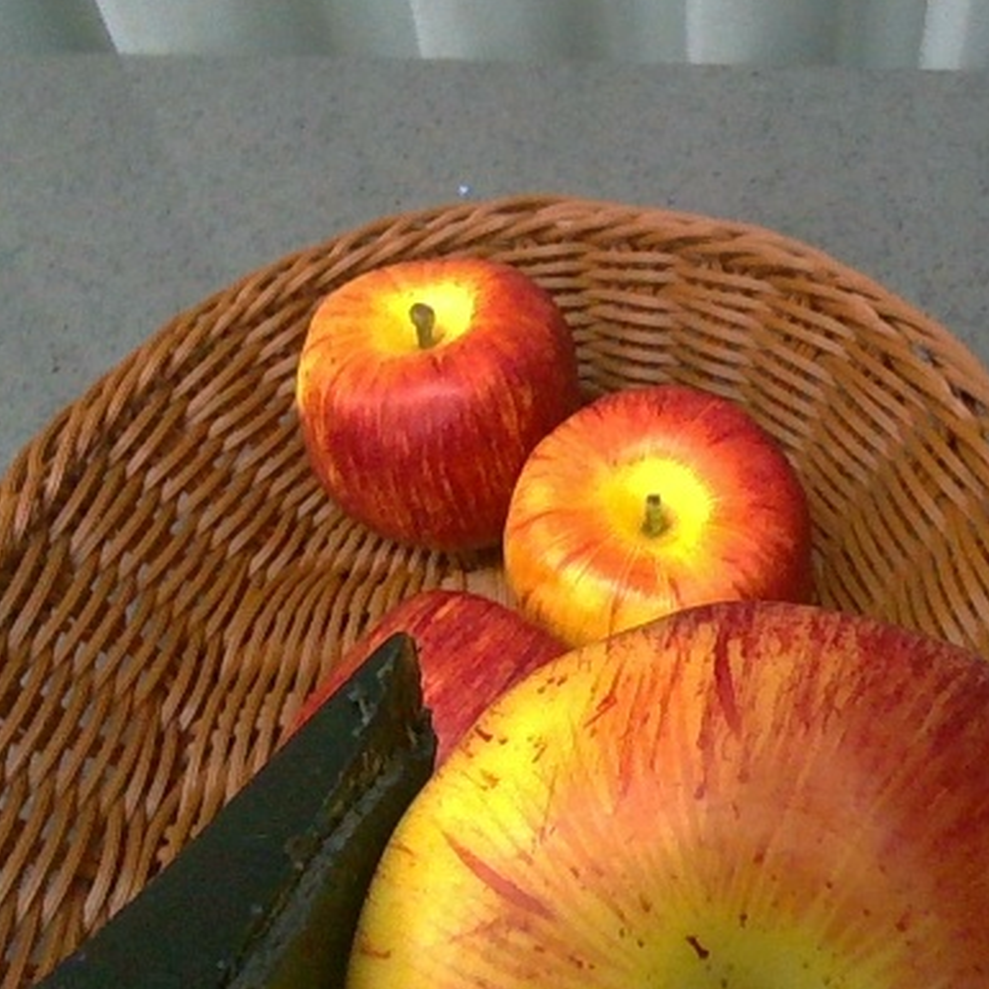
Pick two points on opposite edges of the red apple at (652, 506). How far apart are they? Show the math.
Real size ~ 6.1 cm
Edge pixels: (504, 535), (797, 478)
Size in the image = sqrt((797 - 504)**2 + (535 - 478)**2) = 298 px
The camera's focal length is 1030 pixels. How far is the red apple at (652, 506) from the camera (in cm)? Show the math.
Distance from the camera = focal length * real size / size in the image = 1030 * 6.1 / 298 = 21.1 cm
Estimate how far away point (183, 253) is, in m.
0.401
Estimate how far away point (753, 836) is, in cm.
7.0
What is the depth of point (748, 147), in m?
0.437
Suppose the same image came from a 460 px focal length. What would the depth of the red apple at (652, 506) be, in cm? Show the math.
Distance from the camera = focal length * real size / size in the image = 460 * 6.1 / 298 = 9.4 cm
